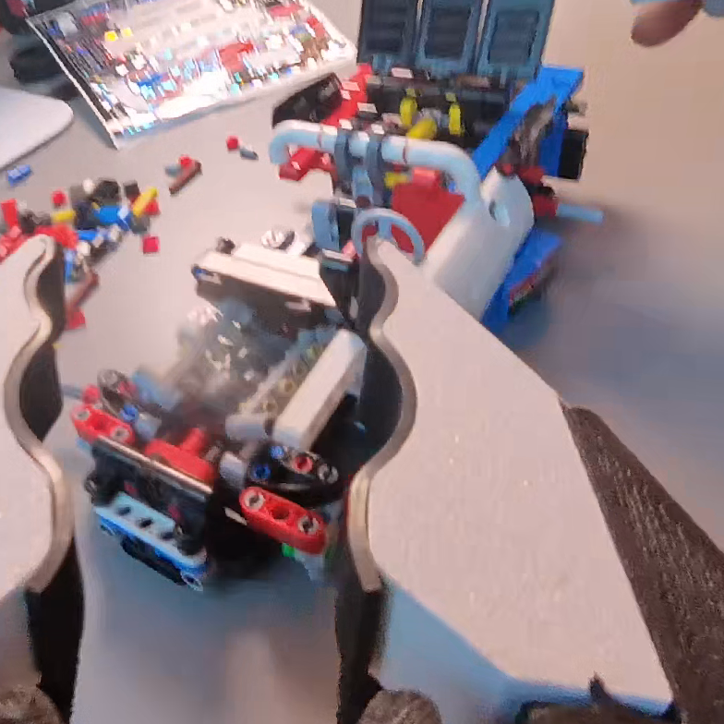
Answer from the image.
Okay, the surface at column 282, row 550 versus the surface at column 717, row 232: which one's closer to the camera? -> the surface at column 282, row 550
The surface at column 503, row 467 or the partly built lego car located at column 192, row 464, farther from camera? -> the partly built lego car located at column 192, row 464
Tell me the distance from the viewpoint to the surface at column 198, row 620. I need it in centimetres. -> 20.1 cm
